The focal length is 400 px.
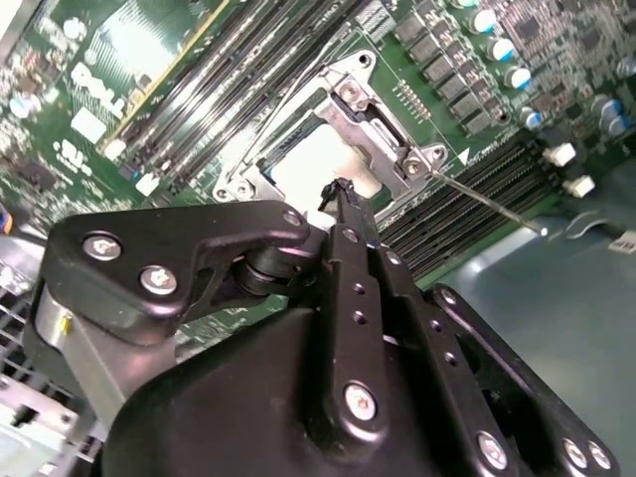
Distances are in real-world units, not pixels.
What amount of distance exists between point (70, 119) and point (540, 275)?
238mm

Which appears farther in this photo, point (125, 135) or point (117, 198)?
point (117, 198)

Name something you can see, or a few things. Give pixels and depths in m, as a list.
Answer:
- cpu (309, 162): 0.187 m

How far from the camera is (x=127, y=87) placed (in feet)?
0.590

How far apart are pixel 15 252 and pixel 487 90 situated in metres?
0.286

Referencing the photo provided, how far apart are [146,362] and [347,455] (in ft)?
0.127

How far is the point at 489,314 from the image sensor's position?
192 millimetres

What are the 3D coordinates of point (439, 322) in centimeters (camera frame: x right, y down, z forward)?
(3.1, 2.2, 9.9)

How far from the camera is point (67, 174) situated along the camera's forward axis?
20.3 cm

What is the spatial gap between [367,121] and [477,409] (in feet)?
0.416

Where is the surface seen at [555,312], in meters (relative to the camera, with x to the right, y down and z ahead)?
(0.103, 0.033, 0.169)

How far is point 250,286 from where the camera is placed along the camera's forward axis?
0.115 metres

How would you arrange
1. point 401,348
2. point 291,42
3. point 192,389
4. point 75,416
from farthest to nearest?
1. point 75,416
2. point 291,42
3. point 401,348
4. point 192,389

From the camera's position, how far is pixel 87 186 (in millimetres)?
206

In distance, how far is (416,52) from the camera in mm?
163

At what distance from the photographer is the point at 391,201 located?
20.0cm

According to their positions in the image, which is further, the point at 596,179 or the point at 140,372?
the point at 596,179

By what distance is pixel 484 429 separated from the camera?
7.1 cm
